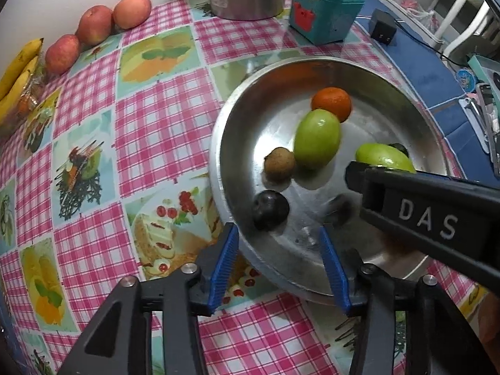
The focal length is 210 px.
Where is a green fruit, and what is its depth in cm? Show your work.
Location: (318, 132)
Opposite edges: (310, 168), (324, 110)
Apparent size = sqrt((324 - 310)**2 + (168 - 110)**2) = 60 px
Physical size ~ 5.0 cm
Distance = focal length * physical size / apparent size = 210 * 5.0 / 60 = 17.5 cm
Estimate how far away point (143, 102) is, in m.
0.201
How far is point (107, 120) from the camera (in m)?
0.189
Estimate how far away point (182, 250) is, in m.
0.159
